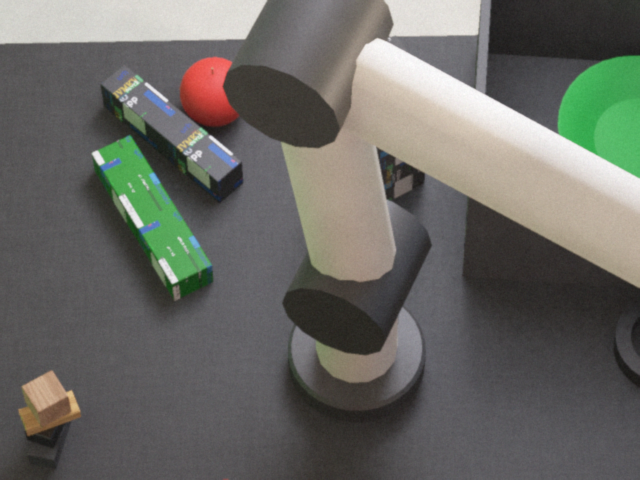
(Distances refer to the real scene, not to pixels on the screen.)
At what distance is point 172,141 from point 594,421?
21.40 inches

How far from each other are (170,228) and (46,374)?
0.24m

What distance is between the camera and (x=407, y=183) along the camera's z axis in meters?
2.51

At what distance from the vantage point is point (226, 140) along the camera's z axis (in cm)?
256.2

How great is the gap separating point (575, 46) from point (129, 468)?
0.69 m

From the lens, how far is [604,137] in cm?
248.4

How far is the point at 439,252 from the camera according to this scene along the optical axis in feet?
8.15

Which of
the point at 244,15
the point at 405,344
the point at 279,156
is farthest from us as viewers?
the point at 244,15

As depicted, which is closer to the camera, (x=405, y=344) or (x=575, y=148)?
(x=575, y=148)

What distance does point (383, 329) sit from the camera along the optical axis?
2209 mm

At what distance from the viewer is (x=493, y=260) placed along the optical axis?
7.995 feet

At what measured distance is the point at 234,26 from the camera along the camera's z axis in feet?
12.47

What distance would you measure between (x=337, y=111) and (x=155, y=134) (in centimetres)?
62.5

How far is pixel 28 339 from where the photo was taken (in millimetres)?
2435

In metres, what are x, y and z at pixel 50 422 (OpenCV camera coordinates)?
(-0.268, 0.182, 2.318)

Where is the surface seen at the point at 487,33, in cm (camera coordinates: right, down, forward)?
(17.5, -21.5, 242.5)

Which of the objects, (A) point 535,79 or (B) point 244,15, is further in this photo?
(B) point 244,15
